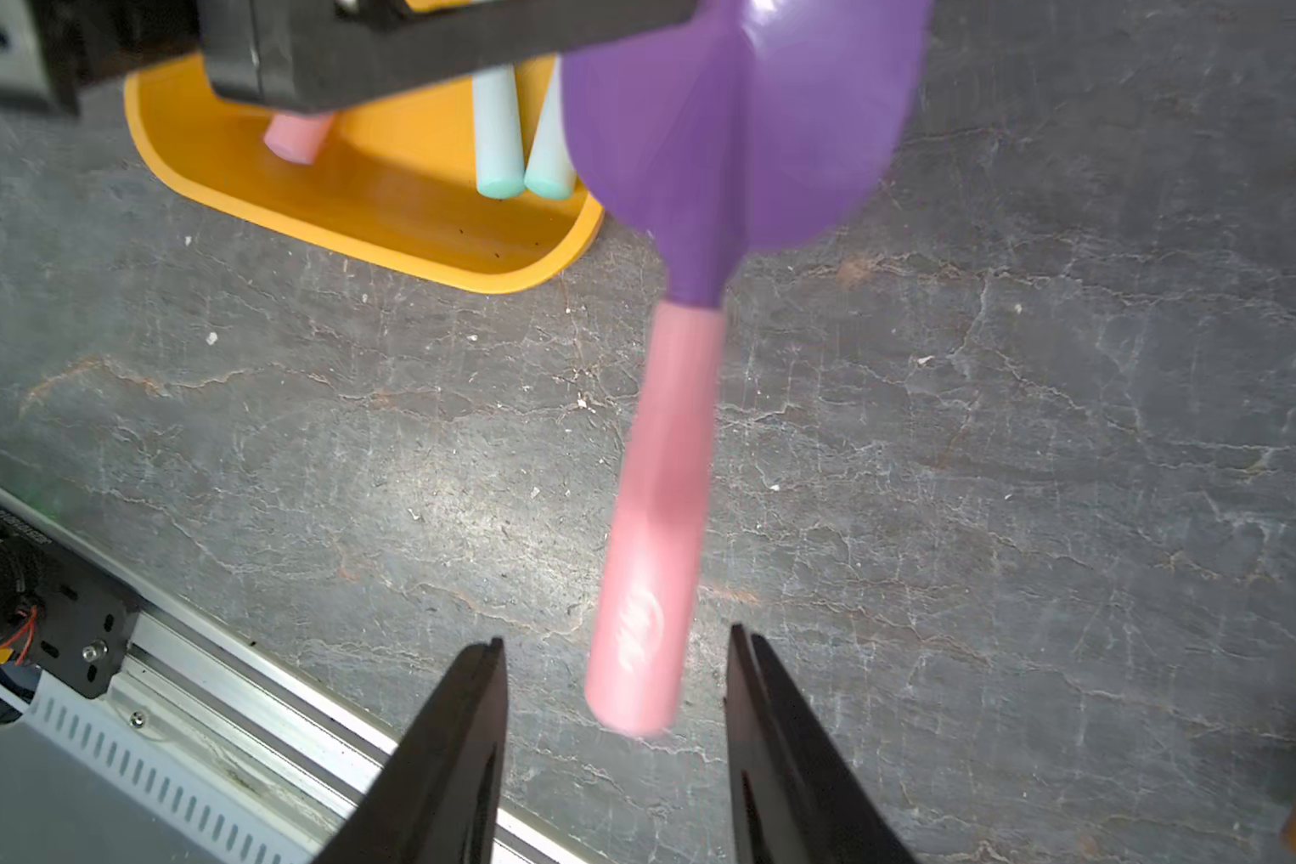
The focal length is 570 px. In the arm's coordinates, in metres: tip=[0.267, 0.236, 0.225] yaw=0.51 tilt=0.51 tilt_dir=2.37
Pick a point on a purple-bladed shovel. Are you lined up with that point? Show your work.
Purple-bladed shovel: at (734, 120)
Going straight down, the gripper lands at: (637, 600)
Gap right in the image ≈ 0.021 m
Gap up in the image ≈ 0.102 m
Image right, in the arm's axes = (cos(yaw), sin(yaw)) = (cos(0.51), sin(0.51)) = (0.873, 0.488)
Image up, in the arm's axes = (-sin(yaw), cos(yaw)) = (-0.488, 0.873)
Move = gap right × image right + gap up × image up = 0.021 × (0.873, 0.488) + 0.102 × (-0.488, 0.873) = (-0.031, 0.099) m
New position = tip + move = (0.267, 0.236) + (-0.031, 0.099) = (0.236, 0.335) m
Length of the move = √((-0.031)² + 0.099²) = 0.104 m
Lined up (within 0.02 m)? 0.104 ≥ 0.02, so no
